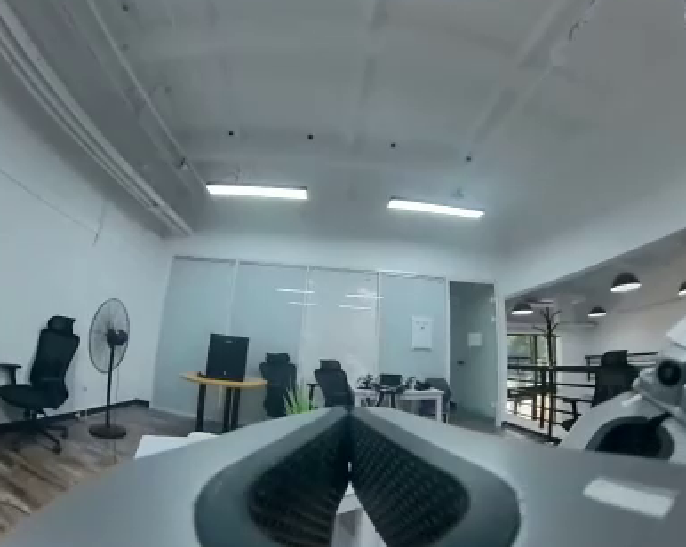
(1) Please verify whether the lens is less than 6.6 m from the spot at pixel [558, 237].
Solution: yes
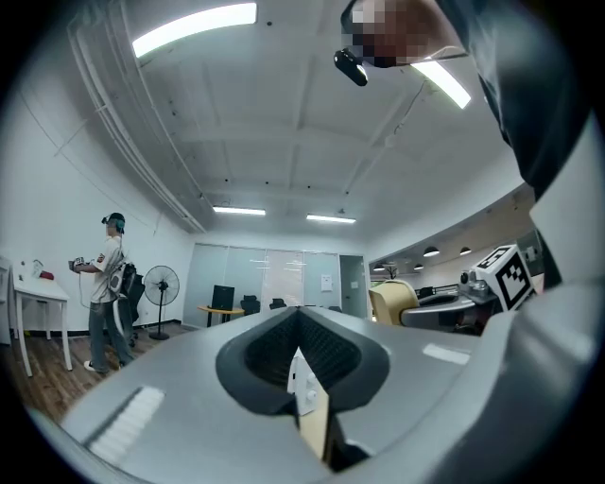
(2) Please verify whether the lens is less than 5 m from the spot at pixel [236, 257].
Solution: yes
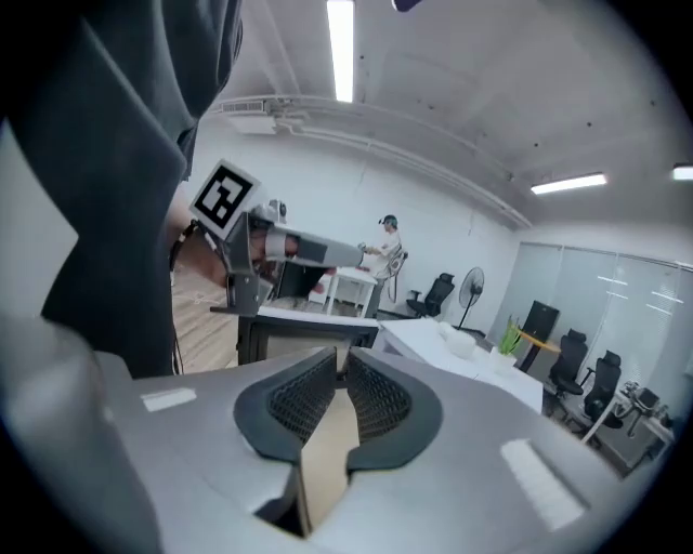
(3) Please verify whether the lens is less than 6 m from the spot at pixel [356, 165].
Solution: yes
